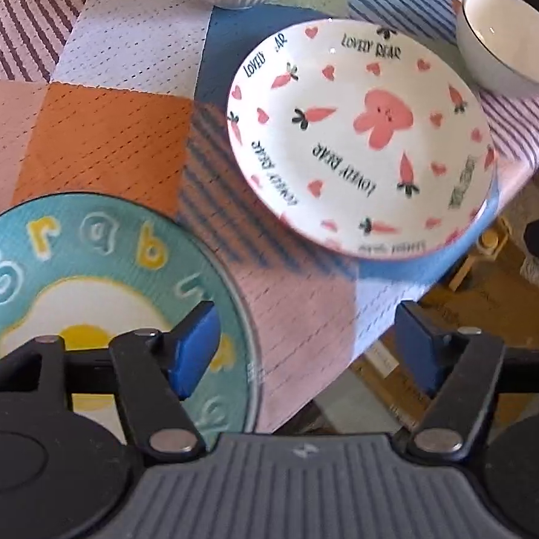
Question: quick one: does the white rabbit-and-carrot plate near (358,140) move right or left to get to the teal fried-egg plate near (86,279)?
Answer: left

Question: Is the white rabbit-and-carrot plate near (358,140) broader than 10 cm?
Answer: yep

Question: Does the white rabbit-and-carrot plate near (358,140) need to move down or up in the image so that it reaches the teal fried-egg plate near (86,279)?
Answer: down

